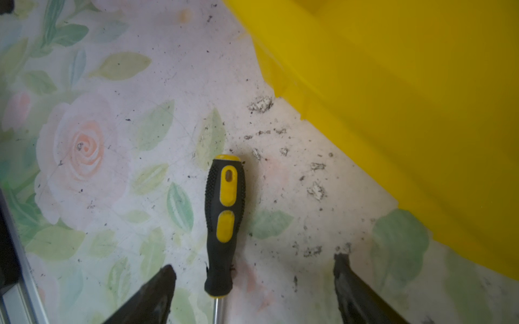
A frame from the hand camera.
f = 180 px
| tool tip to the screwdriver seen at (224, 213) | 0.035 metres |
